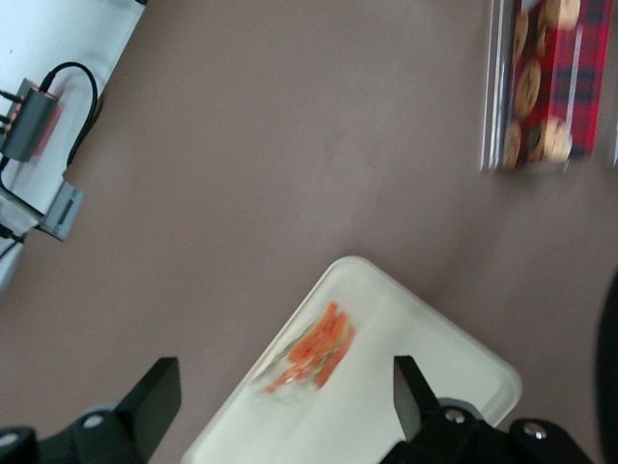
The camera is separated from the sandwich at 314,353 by 0.455 metres.
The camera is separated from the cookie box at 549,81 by 0.301 metres.
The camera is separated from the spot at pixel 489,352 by 0.429 metres.
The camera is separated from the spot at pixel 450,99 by 0.417 metres.
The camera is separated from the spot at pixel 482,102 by 0.412 metres.
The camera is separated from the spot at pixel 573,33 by 0.294 metres.
